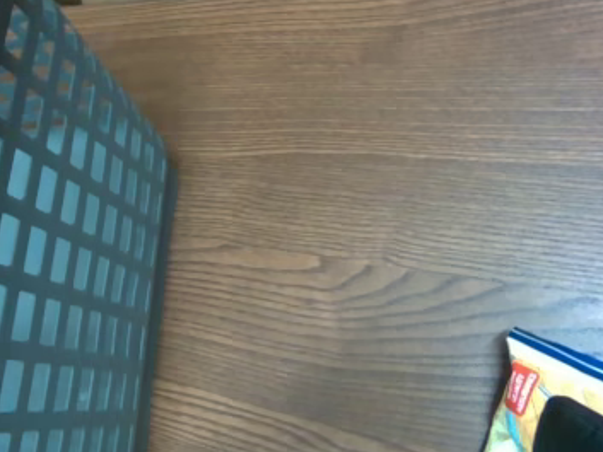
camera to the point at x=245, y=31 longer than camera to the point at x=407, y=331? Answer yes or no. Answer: yes
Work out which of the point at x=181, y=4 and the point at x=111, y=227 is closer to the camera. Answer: point at x=111, y=227
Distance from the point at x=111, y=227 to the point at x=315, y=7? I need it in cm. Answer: 29.0
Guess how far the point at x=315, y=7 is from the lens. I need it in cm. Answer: 51.9
